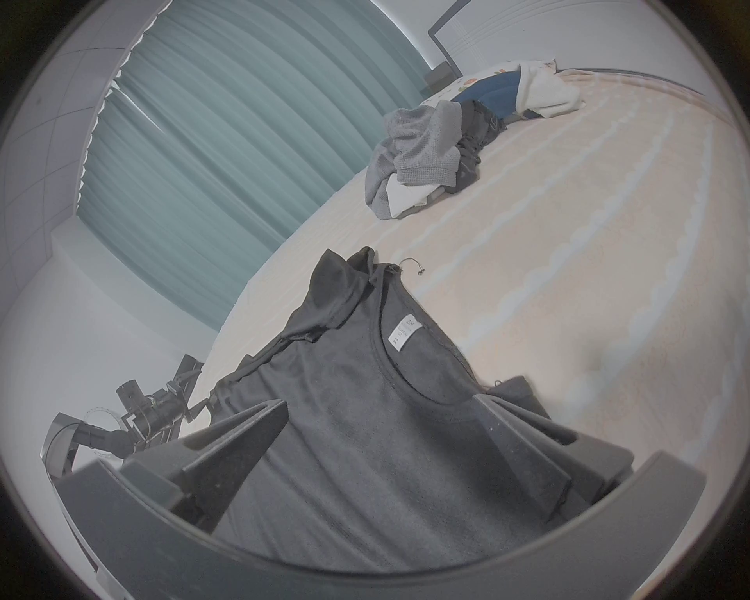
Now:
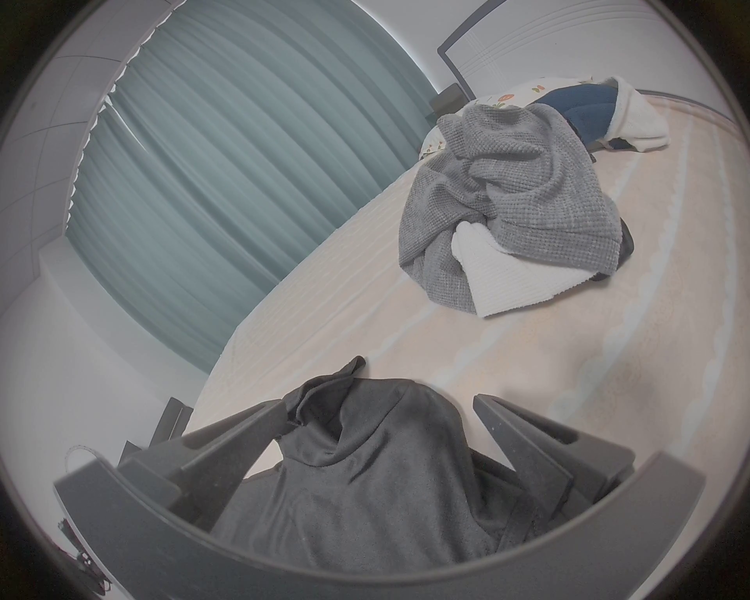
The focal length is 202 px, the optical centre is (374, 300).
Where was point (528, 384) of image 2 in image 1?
[404, 237]
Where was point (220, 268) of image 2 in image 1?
[231, 230]
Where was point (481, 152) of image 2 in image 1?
[394, 137]
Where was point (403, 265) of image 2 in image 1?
[368, 203]
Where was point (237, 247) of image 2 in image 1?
[247, 211]
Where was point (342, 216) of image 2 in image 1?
[341, 180]
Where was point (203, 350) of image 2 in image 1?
[214, 308]
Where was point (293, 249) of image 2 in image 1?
[297, 211]
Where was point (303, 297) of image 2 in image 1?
[307, 240]
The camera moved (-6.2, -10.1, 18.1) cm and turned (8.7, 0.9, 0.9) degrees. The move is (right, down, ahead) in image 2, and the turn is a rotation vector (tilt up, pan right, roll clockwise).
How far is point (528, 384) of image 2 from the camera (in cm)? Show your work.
Match in image 1: (404, 237)
Lens distortion: too large to triangulate
Depth by eye ≈ 10.5 cm
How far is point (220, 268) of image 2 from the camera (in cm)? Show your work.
Match in image 1: (231, 230)
Lens distortion: too large to triangulate
Depth by eye ≈ 130.7 cm
